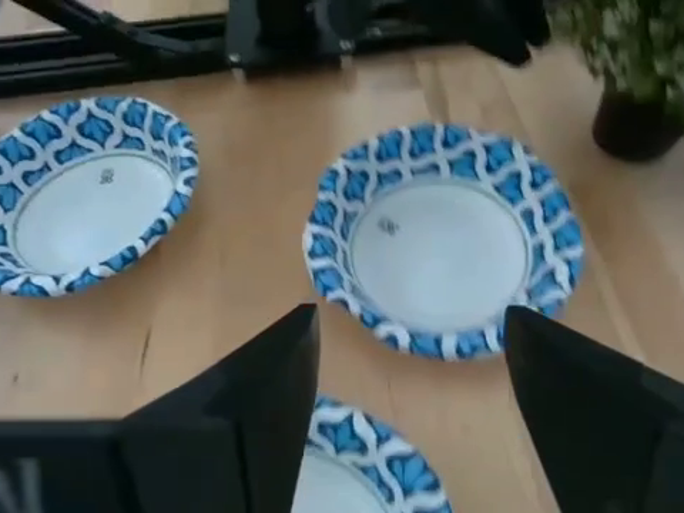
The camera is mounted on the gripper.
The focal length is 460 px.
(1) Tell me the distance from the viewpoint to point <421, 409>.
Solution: Approximately 0.290 meters.
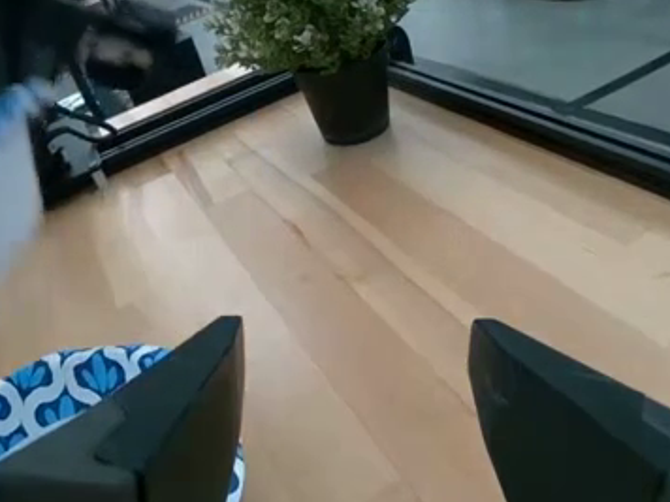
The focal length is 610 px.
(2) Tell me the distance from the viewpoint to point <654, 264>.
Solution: Approximately 0.346 meters.
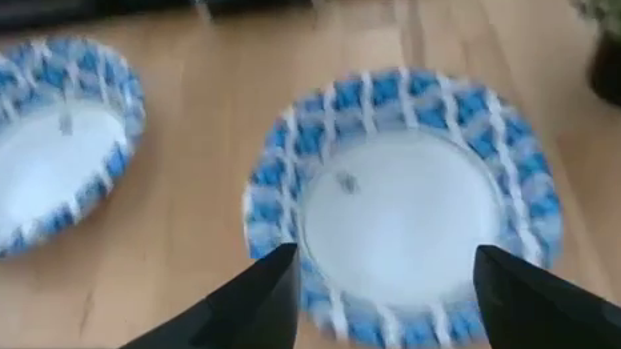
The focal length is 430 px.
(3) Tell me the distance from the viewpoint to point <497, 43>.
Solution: Approximately 0.361 meters.
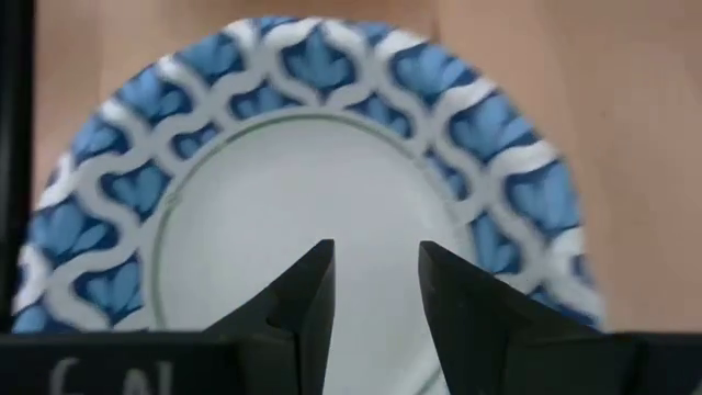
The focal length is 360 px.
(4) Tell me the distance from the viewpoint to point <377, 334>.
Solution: Approximately 0.141 meters.
